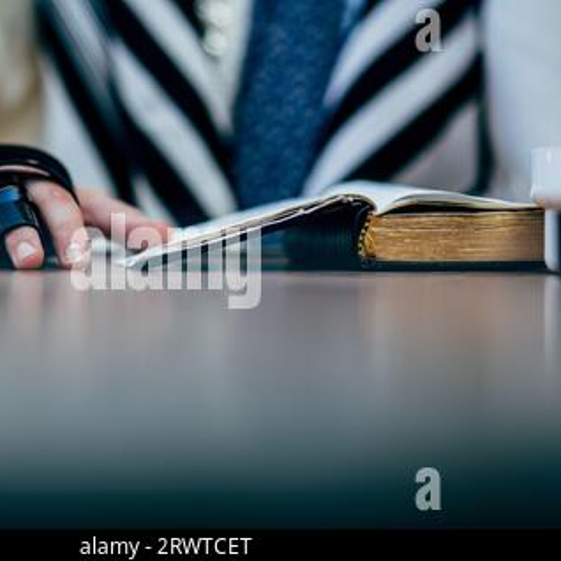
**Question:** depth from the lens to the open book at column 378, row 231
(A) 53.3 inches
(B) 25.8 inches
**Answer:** (B)

